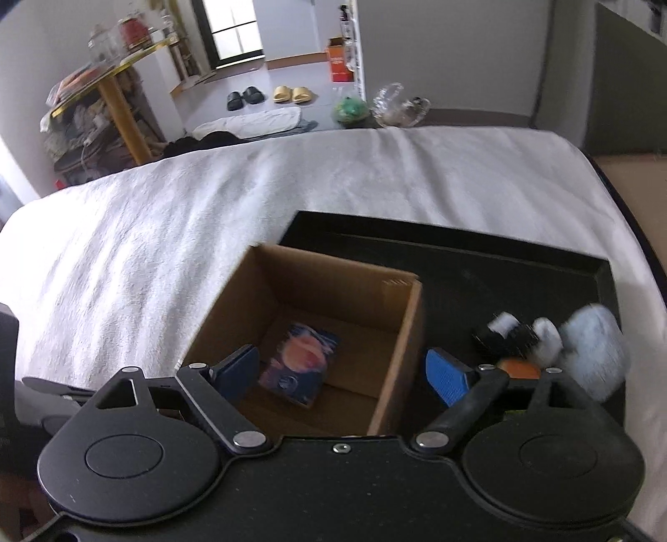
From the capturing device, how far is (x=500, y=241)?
1.018 feet

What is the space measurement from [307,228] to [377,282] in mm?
175

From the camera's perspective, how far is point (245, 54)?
227.6 cm

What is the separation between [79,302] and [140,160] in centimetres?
81.3

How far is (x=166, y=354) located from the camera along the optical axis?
30.4 cm

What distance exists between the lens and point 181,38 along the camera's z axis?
74.03 inches

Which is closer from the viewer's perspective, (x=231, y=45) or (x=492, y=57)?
(x=492, y=57)

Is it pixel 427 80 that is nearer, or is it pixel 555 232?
pixel 555 232

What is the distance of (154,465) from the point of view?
43 millimetres

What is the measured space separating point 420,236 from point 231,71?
2.776 meters

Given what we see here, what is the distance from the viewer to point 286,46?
1.906 meters

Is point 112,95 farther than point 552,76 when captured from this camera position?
No

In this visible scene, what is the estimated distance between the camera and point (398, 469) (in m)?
0.049

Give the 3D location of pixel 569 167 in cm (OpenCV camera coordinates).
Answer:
(38.9, -18.6, 40.2)

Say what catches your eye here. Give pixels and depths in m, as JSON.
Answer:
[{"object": "orange planet", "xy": [520, 369], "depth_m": 0.226}, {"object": "open cardboard box", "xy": [333, 275], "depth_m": 0.245}, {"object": "pale blue plush", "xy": [595, 354], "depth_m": 0.185}, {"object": "black tray", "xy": [479, 267], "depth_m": 0.324}]

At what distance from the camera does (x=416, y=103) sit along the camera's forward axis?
1194mm

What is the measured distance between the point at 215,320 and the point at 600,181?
59.1cm

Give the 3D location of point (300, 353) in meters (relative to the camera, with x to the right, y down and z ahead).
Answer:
(-0.035, 0.066, 0.257)
